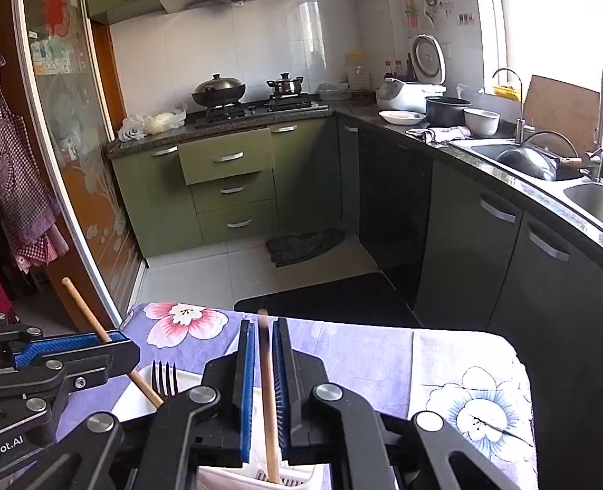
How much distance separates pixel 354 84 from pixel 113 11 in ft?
5.424

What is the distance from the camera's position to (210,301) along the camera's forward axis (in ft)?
5.296

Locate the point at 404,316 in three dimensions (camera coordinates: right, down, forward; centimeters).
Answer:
(46.7, 31.5, 138.6)

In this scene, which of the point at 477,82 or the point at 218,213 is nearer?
the point at 477,82

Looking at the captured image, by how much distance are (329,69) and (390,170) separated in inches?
48.57

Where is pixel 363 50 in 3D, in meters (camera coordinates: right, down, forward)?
(0.485, -1.384, 2.012)

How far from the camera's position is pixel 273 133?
166.5 centimetres

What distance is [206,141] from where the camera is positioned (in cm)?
151.1

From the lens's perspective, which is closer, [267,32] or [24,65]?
[24,65]

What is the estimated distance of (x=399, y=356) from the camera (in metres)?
0.395

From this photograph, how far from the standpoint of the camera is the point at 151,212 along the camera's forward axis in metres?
1.711

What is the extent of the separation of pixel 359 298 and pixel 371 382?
119.5 centimetres

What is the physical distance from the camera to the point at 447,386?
345mm

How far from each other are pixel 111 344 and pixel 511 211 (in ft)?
2.713

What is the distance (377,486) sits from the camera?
0.050 meters

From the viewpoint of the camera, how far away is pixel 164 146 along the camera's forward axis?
1542 millimetres

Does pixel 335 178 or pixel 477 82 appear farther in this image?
pixel 335 178

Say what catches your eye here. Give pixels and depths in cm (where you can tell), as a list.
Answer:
- paler chopstick [268, 412]
- black fork [163, 376]: 20.9 cm
